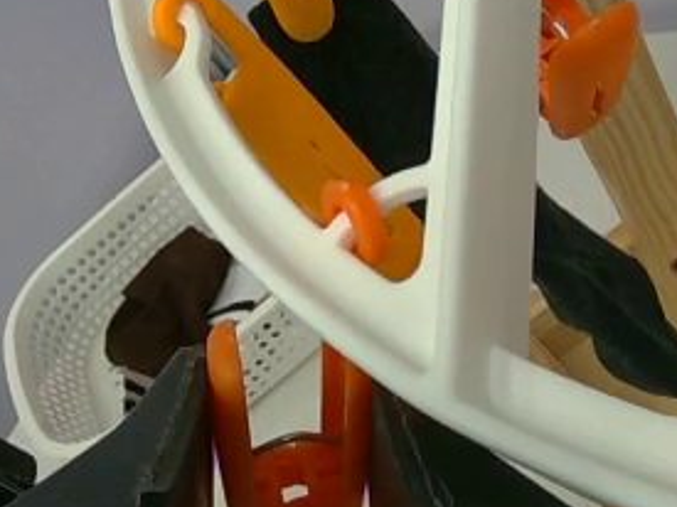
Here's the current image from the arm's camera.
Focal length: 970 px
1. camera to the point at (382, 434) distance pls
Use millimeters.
111 millimeters
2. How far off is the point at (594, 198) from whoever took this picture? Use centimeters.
67.0 centimeters
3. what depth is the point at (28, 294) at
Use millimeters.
804 millimeters
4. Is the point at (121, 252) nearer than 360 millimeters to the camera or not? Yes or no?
No
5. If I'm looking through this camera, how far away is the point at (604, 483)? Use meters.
0.092 meters
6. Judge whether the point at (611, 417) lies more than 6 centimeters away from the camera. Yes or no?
Yes
